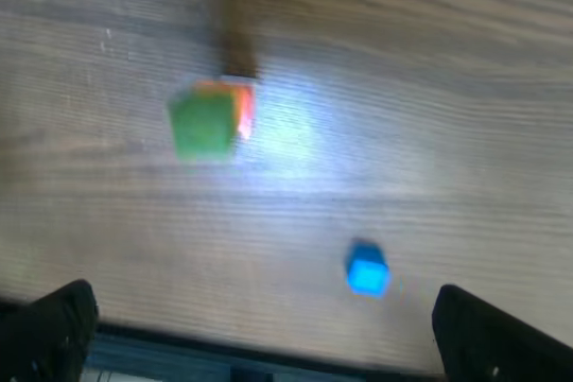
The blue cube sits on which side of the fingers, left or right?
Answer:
right
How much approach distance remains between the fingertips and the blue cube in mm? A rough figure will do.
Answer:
121 mm
